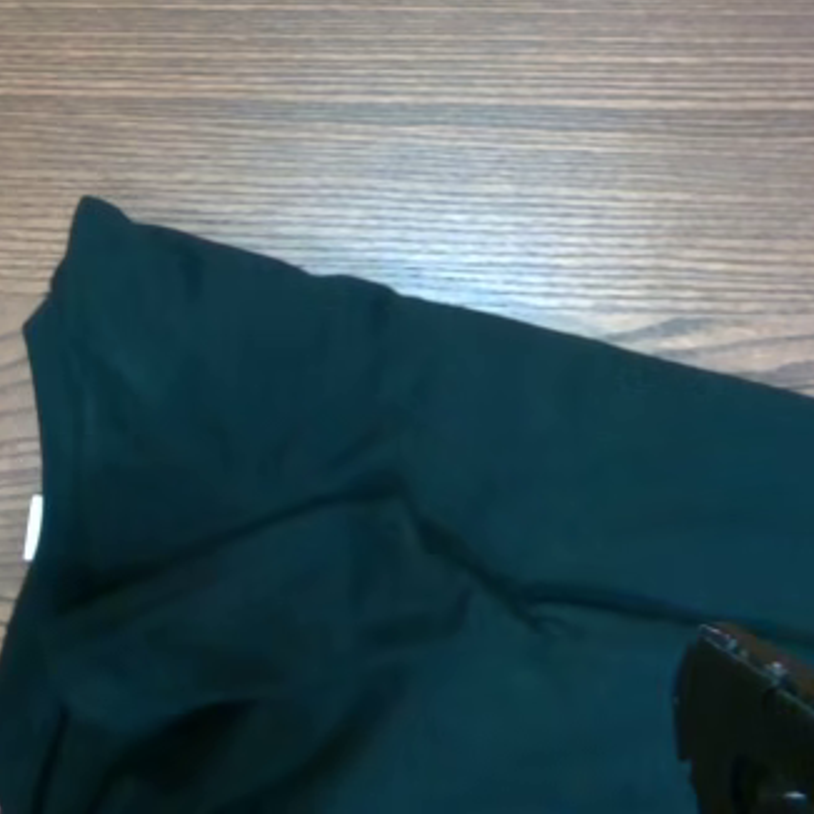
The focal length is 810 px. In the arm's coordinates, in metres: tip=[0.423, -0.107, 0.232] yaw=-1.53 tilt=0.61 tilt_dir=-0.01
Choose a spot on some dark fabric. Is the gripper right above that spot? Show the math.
Dark fabric: pixel (415, 510)
Spot straight below the gripper: (274, 543)
Offset right in the picture ≈ 0.055 m
Offset up in the picture ≈ 0.013 m
Picture right, in the arm's axes = (cos(yaw), sin(yaw)) = (cos(-1.53), sin(-1.53)) = (0.041, -0.999)
Picture up, in the arm's axes = (-sin(yaw), cos(yaw)) = (0.999, 0.041)
Move = offset right × picture right + offset up × picture up = 0.055 × (0.041, -0.999) + 0.013 × (0.999, 0.041) = (0.015, -0.054) m
Target = tip + move = (0.423, -0.107) + (0.015, -0.054) = (0.438, -0.161) m
Length of the move = √(0.015² + (-0.054)²) = 0.056 m
Lined up (within 0.02 m)? 0.056 ≥ 0.02, so no
